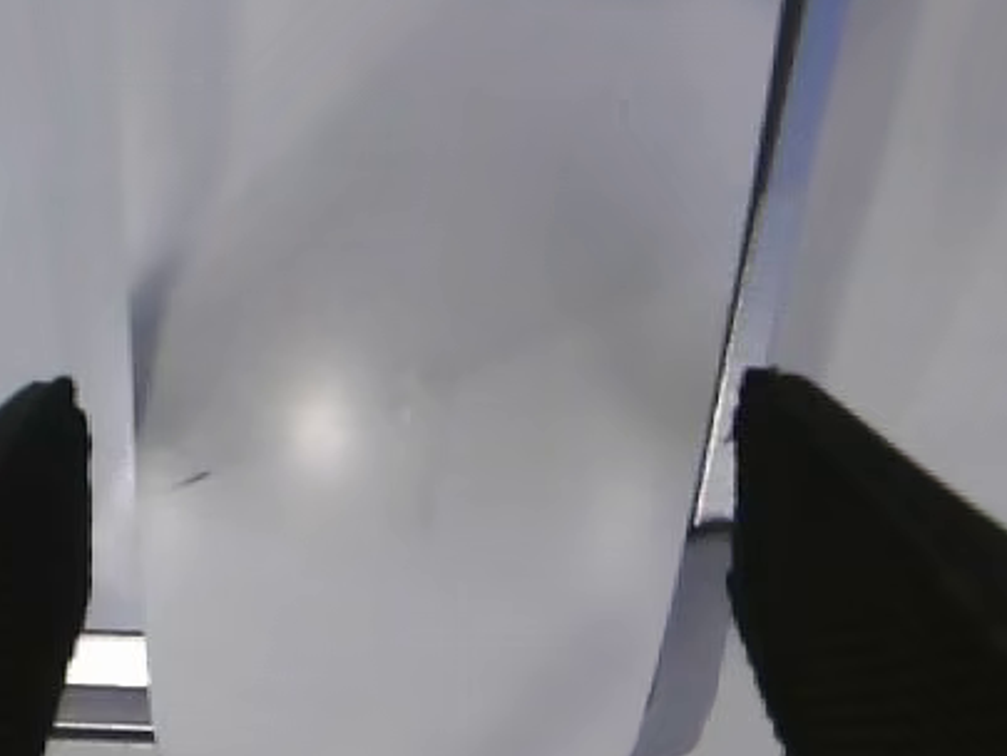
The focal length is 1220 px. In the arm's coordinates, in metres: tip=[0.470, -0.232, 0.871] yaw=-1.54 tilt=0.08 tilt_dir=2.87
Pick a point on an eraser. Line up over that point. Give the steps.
Eraser: at (448, 272)
Where the gripper would land: (404, 405)
Error right in the image ~ 0.004 m
Error up in the image ~ 0.015 m
Image right, in the arm's axes = (cos(yaw), sin(yaw)) = (cos(-1.54), sin(-1.54)) = (0.031, -1.000)
Image up, in the arm's axes = (-sin(yaw), cos(yaw)) = (1.000, 0.031)
Move = error right * image right + error up * image up = 0.004 * (0.031, -1.000) + 0.015 * (1.000, 0.031) = (0.015, -0.004) m
New position = tip + move = (0.470, -0.232) + (0.015, -0.004) = (0.485, -0.236) m
Length of the move = sqrt(0.015**2 + (-0.004)**2) = 0.016 m
Lined up before moving (within 0.02 m)? 0.016 < 0.02, so yes
